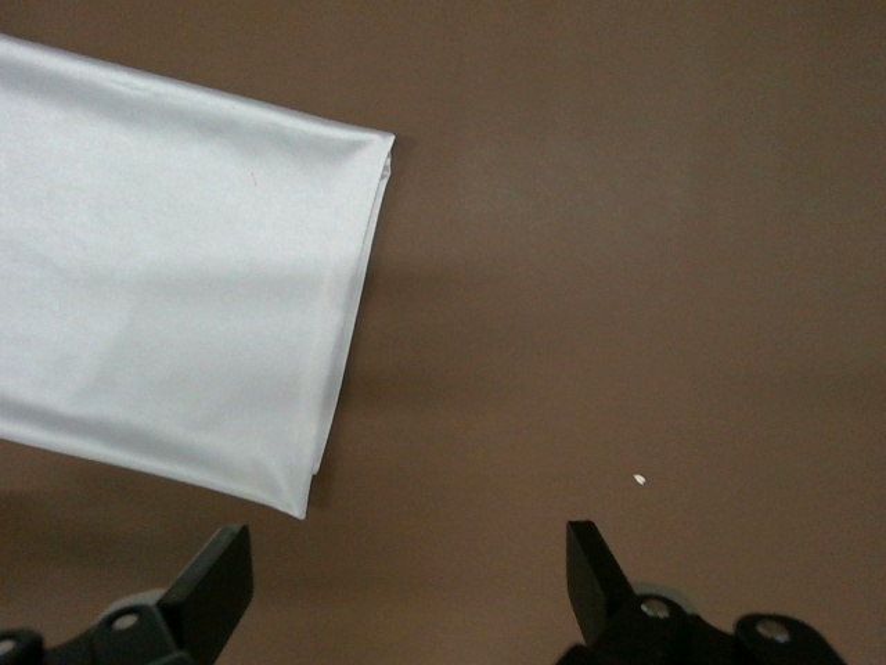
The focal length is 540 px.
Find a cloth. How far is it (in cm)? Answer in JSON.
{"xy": [188, 225], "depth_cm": 46.4}
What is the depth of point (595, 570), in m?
0.121
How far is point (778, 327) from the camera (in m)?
0.476
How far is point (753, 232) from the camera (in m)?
0.462
